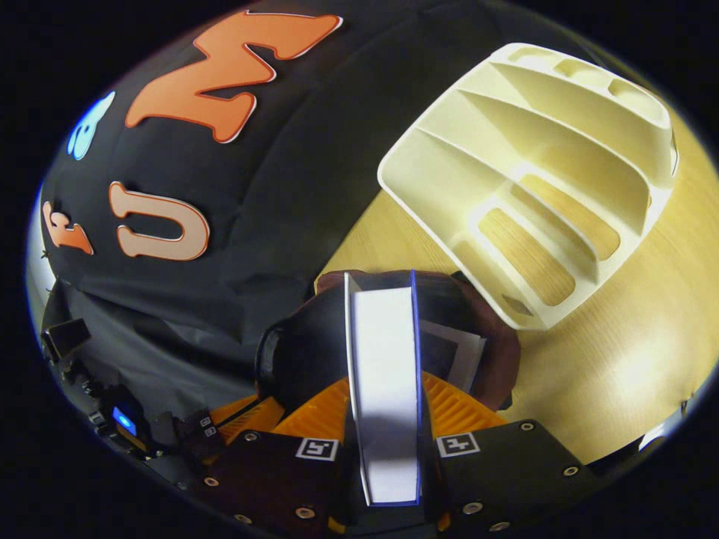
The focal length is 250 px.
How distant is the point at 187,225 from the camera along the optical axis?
463 millimetres

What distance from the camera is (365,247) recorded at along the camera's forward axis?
23.76 inches

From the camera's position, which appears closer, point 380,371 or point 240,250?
point 380,371

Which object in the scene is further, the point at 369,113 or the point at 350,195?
the point at 350,195

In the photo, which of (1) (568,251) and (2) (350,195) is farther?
(2) (350,195)

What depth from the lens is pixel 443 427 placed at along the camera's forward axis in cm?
7.2

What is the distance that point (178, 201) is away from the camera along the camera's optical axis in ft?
1.337

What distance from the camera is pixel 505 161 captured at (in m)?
0.269

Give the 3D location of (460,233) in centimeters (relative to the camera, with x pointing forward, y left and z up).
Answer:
(33.7, -15.1, 6.2)

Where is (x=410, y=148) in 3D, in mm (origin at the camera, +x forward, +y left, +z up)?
(242, -56, 159)

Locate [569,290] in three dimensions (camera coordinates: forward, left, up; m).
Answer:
(0.200, -0.243, -0.026)

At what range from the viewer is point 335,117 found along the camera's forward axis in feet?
1.278

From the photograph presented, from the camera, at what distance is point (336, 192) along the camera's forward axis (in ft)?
1.833

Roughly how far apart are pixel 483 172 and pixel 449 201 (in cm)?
7.1

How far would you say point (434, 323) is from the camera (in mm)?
300

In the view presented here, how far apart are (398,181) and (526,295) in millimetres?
227

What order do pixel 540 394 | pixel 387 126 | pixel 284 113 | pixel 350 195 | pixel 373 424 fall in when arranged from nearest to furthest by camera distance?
1. pixel 373 424
2. pixel 540 394
3. pixel 284 113
4. pixel 387 126
5. pixel 350 195

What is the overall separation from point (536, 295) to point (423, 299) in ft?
0.505

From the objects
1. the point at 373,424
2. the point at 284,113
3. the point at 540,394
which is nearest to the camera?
the point at 373,424

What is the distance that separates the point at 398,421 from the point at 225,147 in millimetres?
522

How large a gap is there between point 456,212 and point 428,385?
28.6 centimetres

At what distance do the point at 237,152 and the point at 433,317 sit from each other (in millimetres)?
484

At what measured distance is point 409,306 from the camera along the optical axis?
11.2cm
